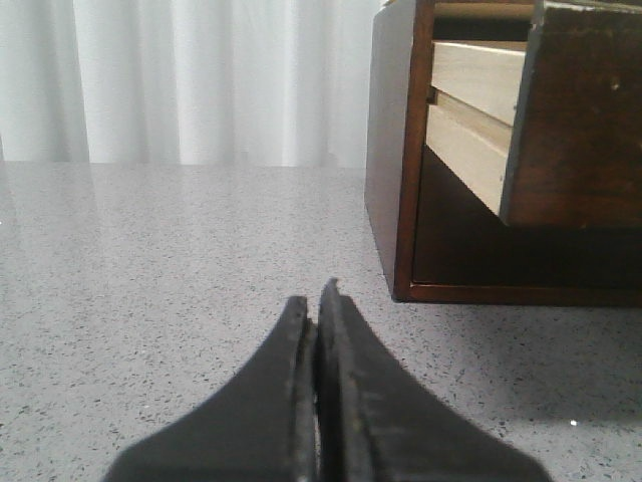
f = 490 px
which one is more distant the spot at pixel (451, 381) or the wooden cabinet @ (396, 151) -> The wooden cabinet @ (396, 151)
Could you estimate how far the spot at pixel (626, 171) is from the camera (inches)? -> 6.9 in
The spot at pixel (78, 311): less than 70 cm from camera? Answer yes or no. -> Yes
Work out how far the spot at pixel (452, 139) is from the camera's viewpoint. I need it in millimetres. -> 261 mm
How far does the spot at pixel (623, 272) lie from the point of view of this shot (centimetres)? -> 34.6 cm
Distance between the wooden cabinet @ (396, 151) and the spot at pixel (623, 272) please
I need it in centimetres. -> 17.9 cm
